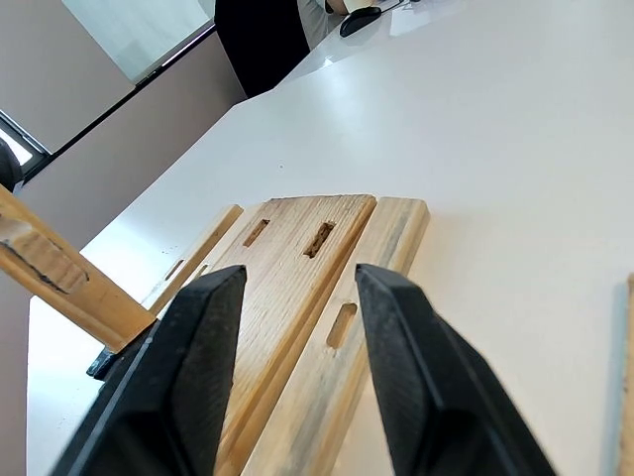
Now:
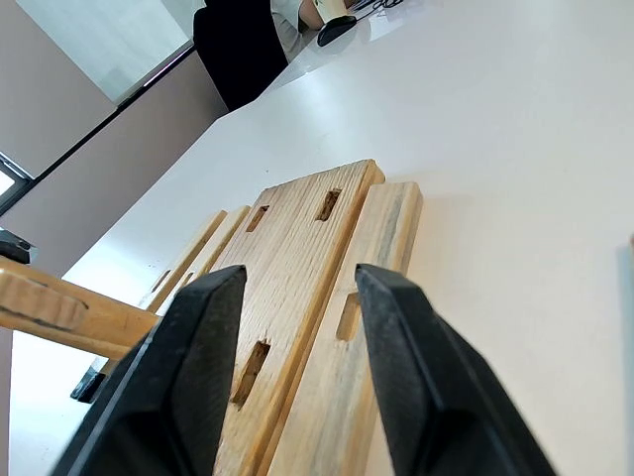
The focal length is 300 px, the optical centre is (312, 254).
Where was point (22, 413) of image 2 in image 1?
[38, 384]
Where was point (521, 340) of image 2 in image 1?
[515, 362]
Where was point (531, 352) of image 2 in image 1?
[523, 374]
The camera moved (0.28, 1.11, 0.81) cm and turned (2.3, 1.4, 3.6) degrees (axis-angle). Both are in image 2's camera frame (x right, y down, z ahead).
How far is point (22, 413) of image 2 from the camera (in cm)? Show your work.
In image 1: (38, 384)
Lens distortion: too large to triangulate
Estimated depth: about 35.6 cm
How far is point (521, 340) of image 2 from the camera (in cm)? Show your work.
In image 1: (515, 362)
Lens distortion: small
Corrected for the turn = (515, 362) rotated by (-2.3, -1.4, -3.6) degrees = (514, 361)
Parallax in y = 361 - 340 = 21 px
Pixels from centre = 361 - 254 = 107 px
Depth = (focal length * move down - pixels from centre * move ahead) / parallax = (300 * 1.11 - 107 * 0.81) / 21 = (333 - 86.67) / 21 = 246.33 / 21 = 11.7 cm
